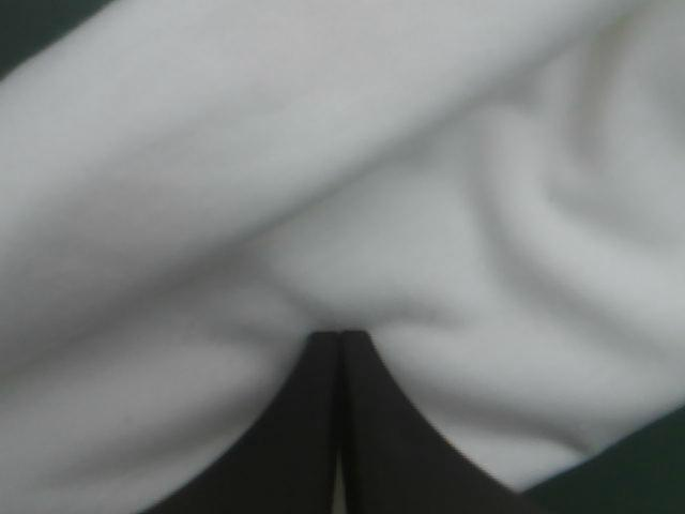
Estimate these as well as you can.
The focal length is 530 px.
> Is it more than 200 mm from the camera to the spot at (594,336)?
No.
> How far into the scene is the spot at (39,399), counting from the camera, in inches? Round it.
4 in.
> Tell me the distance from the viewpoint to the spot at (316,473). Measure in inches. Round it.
3 in.
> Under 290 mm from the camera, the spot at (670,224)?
Yes.
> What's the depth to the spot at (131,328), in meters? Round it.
0.11 m.
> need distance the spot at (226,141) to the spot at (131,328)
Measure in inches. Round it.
2 in.
